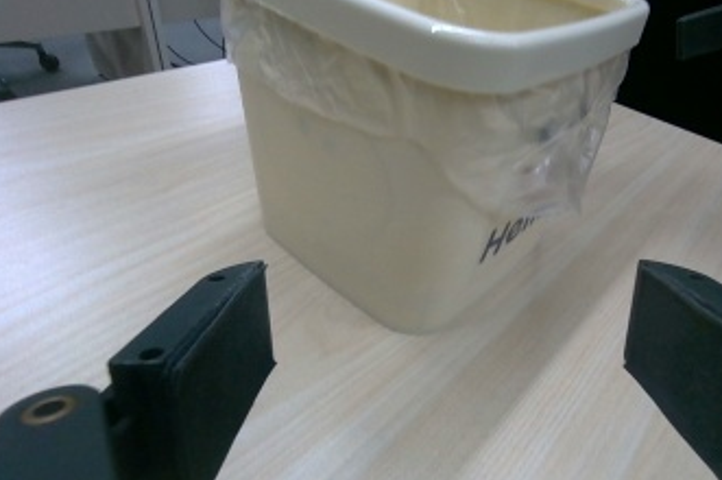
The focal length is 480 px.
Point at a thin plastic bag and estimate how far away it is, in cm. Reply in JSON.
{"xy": [511, 142], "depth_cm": 17.7}
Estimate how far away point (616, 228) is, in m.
0.348
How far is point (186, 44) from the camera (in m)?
2.108
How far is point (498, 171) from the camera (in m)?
0.185
